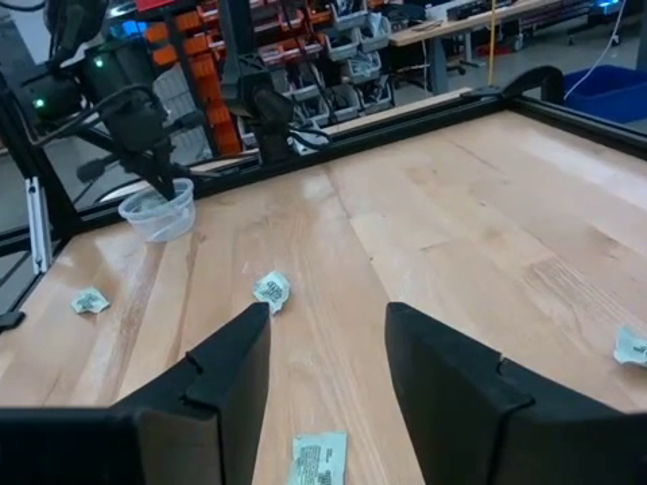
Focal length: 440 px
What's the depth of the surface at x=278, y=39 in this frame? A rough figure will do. 81 inches
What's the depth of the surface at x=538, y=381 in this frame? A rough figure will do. 3 inches
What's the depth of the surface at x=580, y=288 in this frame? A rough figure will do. 13 inches
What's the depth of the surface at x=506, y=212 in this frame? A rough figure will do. 18 inches
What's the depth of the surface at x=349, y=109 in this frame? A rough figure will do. 87 inches
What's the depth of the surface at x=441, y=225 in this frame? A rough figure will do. 18 inches
